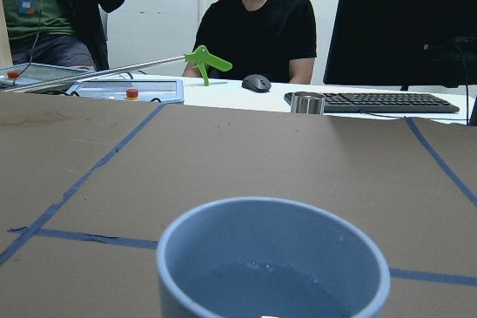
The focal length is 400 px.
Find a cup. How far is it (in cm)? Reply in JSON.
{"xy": [274, 287], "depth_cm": 17.9}
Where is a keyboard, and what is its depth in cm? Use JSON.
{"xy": [406, 102], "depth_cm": 108.8}
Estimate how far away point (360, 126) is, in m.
0.622
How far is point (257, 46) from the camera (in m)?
1.519
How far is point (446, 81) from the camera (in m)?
0.748
